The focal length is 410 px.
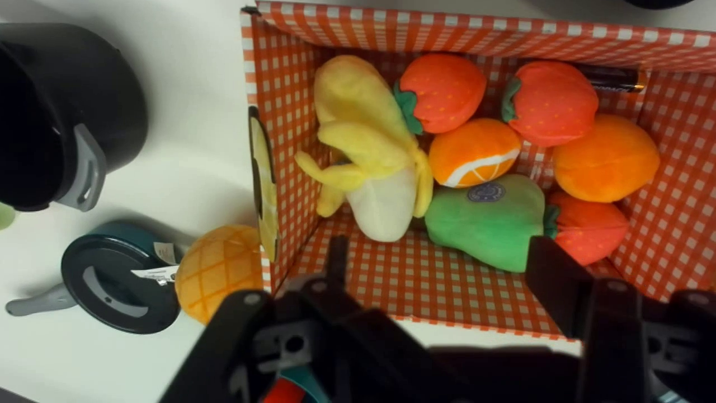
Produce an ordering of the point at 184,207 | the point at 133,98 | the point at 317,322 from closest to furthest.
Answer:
1. the point at 317,322
2. the point at 133,98
3. the point at 184,207

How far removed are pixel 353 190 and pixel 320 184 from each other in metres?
0.046

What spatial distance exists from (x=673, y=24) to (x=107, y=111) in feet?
1.200

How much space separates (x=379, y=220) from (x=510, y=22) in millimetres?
142

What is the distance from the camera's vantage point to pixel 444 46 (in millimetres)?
236

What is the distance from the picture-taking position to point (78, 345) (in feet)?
1.534

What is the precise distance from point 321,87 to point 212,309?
0.179m

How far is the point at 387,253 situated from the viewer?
30.3cm

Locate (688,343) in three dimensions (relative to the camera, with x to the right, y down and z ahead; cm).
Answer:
(8.8, 3.8, 11.0)

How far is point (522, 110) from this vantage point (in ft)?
0.799

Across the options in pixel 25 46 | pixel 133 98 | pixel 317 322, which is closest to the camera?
pixel 317 322

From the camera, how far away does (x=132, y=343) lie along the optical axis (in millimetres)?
455

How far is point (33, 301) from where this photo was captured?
409mm

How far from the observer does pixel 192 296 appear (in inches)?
11.83

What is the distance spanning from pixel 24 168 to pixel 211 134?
130 mm

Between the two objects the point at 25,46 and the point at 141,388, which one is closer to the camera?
the point at 25,46

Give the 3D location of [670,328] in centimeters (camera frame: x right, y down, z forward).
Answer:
(8.4, 3.4, 11.1)

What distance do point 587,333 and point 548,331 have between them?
182mm

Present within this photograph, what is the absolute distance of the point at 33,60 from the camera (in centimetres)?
23.1

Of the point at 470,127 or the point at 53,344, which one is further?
the point at 53,344

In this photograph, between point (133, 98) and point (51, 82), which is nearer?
point (51, 82)

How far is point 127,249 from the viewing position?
351 mm

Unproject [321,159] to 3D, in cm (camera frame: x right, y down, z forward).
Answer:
(-2.8, -3.2, 29.9)
